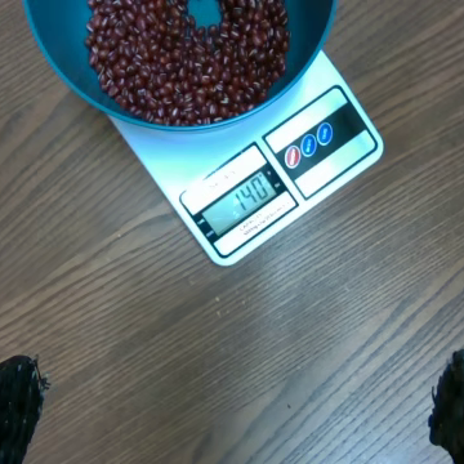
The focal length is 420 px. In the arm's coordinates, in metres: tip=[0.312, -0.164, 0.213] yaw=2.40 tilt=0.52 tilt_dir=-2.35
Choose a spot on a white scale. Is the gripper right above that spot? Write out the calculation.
White scale: at (245, 174)
Where the gripper would land: (238, 296)
Gap right in the picture ≈ 0.005 m
Gap up in the picture ≈ 0.088 m
Picture right, in the arm's axes = (cos(yaw), sin(yaw)) = (cos(2.40), sin(2.40)) = (-0.737, 0.675)
Picture up, in the arm's axes = (-sin(yaw), cos(yaw)) = (-0.675, -0.737)
Move = gap right × picture right + gap up × picture up = 0.005 × (-0.737, 0.675) + 0.088 × (-0.675, -0.737) = (-0.063, -0.061) m
Target = tip + move = (0.312, -0.164) + (-0.063, -0.061) = (0.249, -0.225) m
Distance to move = √((-0.063)² + (-0.061)²) = 0.088 m
Lined up (within 0.02 m)? 0.088 ≥ 0.02, so no
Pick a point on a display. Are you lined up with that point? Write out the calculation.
Display: at (241, 201)
Where the gripper would land: (238, 296)
Gap right in the picture ≈ 0.002 m
Gap up in the picture ≈ 0.069 m
Picture right, in the arm's axes = (cos(yaw), sin(yaw)) = (cos(2.40), sin(2.40)) = (-0.737, 0.675)
Picture up, in the arm's axes = (-sin(yaw), cos(yaw)) = (-0.675, -0.737)
Move = gap right × picture right + gap up × picture up = 0.002 × (-0.737, 0.675) + 0.069 × (-0.675, -0.737) = (-0.048, -0.050) m
Target = tip + move = (0.312, -0.164) + (-0.048, -0.050) = (0.264, -0.214) m
Distance to move = √((-0.048)² + (-0.050)²) = 0.069 m
Lined up (within 0.02 m)? 0.069 ≥ 0.02, so no
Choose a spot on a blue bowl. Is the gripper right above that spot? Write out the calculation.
Blue bowl: at (58, 40)
Where the gripper would land: (238, 296)
Gap right in the picture ≈ -0.104 m
Gap up in the picture ≈ 0.152 m
Picture right, in the arm's axes = (cos(yaw), sin(yaw)) = (cos(2.40), sin(2.40)) = (-0.737, 0.675)
Picture up, in the arm's axes = (-sin(yaw), cos(yaw)) = (-0.675, -0.737)
Move = gap right × picture right + gap up × picture up = -0.104 × (-0.737, 0.675) + 0.152 × (-0.675, -0.737) = (-0.026, -0.182) m
Target = tip + move = (0.312, -0.164) + (-0.026, -0.182) = (0.286, -0.346) m
Distance to move = √((-0.026)² + (-0.182)²) = 0.184 m
Lined up (within 0.02 m)? 0.184 ≥ 0.02, so no
